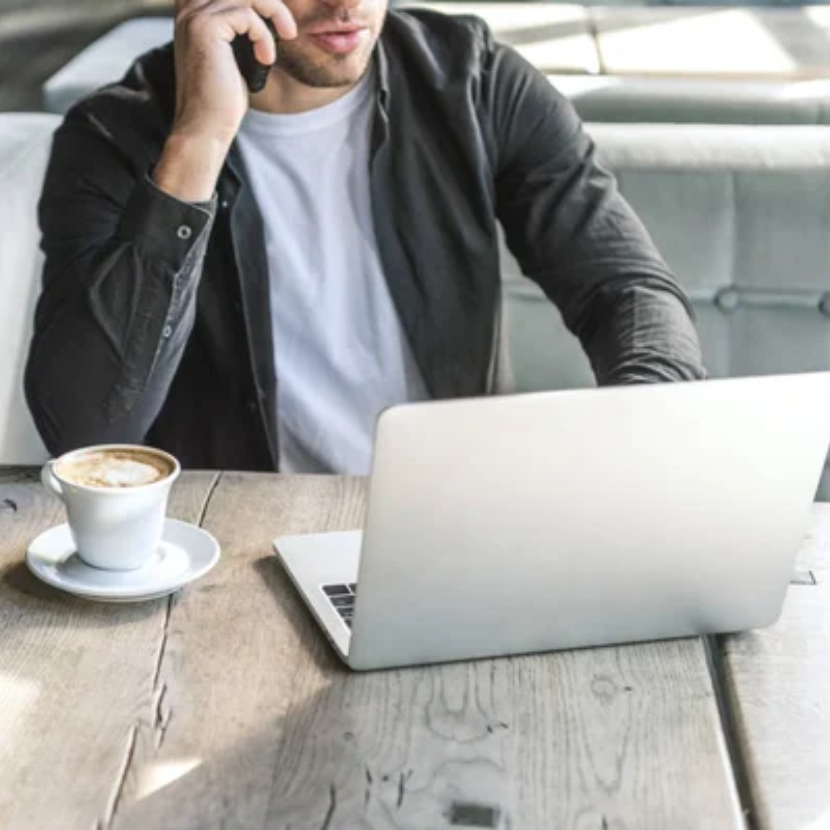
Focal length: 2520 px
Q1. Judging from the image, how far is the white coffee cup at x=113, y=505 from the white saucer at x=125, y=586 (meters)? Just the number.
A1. 0.063

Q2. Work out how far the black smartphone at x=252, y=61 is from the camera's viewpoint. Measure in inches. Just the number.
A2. 91.4

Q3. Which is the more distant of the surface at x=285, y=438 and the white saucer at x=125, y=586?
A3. surface at x=285, y=438

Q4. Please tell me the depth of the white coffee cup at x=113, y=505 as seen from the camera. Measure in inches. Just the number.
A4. 74.9

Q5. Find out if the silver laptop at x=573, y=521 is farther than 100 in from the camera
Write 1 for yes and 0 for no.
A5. 0

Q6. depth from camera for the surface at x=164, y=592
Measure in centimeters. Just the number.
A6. 191.0

